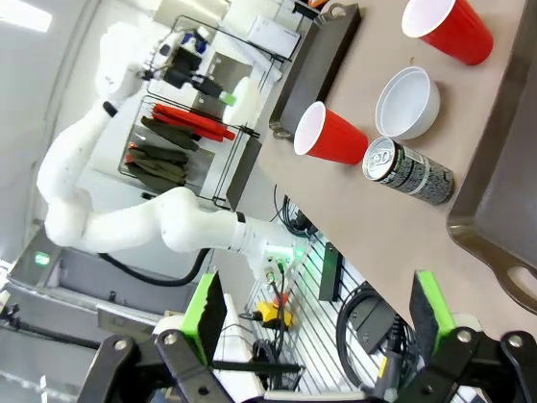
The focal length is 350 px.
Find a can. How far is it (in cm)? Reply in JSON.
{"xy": [391, 164], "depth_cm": 36.7}
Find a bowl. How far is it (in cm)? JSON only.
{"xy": [408, 102], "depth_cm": 52.9}
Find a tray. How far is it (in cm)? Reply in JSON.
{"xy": [534, 205], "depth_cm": 30.9}
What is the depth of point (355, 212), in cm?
58.6
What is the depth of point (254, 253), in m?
0.974
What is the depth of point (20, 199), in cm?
324.2
